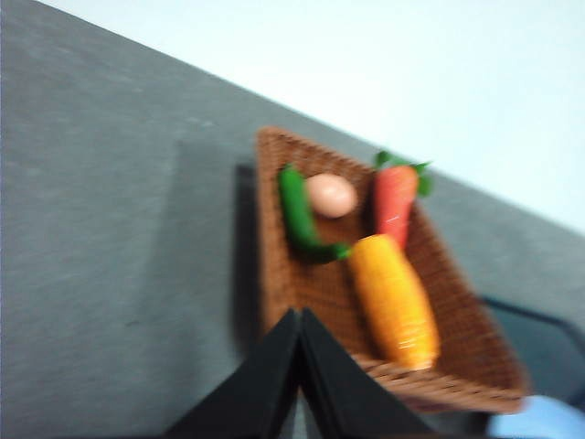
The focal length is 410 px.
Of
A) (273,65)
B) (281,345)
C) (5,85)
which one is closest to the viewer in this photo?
(281,345)

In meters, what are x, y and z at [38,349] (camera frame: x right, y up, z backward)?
(-0.133, -0.066, -0.212)

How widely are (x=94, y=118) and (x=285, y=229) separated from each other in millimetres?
222

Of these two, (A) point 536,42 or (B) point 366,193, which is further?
(A) point 536,42

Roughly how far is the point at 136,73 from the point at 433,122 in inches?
20.81

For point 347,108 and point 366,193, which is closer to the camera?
point 366,193

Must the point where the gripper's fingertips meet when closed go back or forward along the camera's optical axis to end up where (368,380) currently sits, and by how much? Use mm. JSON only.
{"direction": "back", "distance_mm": 42}

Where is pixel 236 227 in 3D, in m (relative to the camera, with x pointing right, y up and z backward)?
(-0.058, -0.007, -0.378)

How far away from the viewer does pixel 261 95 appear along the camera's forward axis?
716 mm

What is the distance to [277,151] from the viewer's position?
1.456 ft

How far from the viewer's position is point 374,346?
32.2 cm

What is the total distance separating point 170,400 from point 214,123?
39.3cm

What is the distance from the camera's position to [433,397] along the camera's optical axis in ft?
0.762

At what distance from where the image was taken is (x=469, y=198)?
2.664 ft

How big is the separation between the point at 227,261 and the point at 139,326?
9.7 cm

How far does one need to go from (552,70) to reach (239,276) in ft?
2.430

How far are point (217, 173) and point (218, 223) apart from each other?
0.292 ft

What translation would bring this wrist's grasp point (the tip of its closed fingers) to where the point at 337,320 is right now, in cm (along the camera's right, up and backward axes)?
(2.9, -4.9, -20.2)

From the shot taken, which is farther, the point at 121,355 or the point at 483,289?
the point at 483,289

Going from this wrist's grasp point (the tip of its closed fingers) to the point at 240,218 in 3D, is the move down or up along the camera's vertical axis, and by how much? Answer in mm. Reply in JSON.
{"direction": "up", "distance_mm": 31}

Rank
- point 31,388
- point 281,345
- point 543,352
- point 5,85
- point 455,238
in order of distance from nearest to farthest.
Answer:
point 281,345, point 31,388, point 5,85, point 543,352, point 455,238

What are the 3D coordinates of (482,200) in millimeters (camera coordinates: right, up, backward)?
(368, 39, -839)

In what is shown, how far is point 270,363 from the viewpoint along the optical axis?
89 mm

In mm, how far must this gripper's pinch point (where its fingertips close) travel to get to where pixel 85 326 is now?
167

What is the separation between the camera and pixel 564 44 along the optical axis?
73.4 cm

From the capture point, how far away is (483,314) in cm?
33.9

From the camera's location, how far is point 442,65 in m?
0.731
